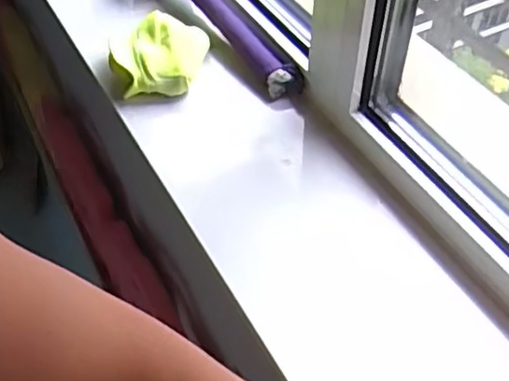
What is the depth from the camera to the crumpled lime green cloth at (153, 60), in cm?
71.1
